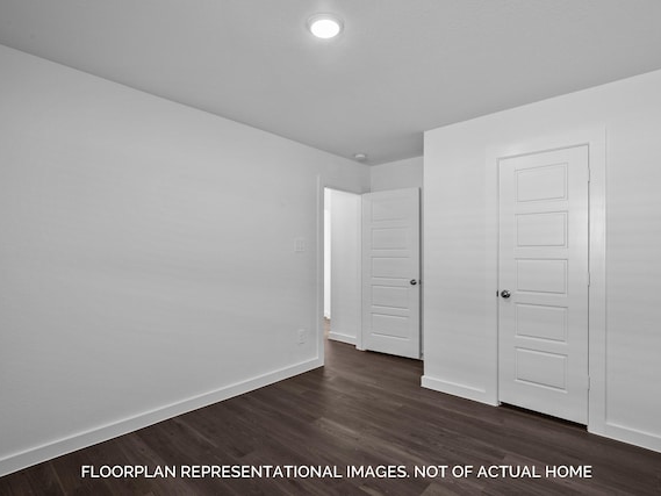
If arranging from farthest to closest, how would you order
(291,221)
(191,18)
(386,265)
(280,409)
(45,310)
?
(386,265)
(291,221)
(280,409)
(45,310)
(191,18)

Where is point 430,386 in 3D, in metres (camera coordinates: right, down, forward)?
(0.96, 1.33, 3.35)

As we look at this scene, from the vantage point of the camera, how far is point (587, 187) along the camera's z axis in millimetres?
2563

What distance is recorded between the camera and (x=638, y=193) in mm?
2351

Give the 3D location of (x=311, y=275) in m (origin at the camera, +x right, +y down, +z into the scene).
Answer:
(-0.21, 0.32, 3.98)

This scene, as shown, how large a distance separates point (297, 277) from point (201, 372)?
1338mm

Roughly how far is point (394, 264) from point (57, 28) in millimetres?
3649

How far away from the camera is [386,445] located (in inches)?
93.4

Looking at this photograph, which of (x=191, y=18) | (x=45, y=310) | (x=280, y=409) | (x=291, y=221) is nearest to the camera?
(x=191, y=18)

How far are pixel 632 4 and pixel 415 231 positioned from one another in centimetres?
282

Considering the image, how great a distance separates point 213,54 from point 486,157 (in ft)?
7.56

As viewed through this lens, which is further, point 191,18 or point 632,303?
point 632,303

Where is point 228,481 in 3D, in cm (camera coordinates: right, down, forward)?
(-59, 135, 203)

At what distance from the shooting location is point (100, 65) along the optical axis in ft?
7.54

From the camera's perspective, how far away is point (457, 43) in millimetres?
2012

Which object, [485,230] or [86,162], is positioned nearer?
[86,162]

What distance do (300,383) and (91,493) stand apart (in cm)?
188

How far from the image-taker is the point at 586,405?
2559 millimetres

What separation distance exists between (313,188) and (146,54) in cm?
212

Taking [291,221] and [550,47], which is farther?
[291,221]

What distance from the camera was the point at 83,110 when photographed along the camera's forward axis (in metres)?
2.39

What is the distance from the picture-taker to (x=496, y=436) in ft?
8.16

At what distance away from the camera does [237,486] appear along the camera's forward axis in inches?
78.3
